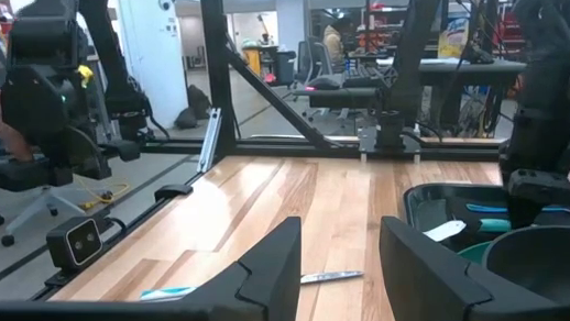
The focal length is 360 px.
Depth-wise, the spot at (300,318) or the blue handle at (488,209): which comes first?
the spot at (300,318)

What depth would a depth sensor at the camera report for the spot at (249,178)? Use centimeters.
roughly 68.2 cm

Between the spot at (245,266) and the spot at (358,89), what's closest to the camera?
the spot at (245,266)

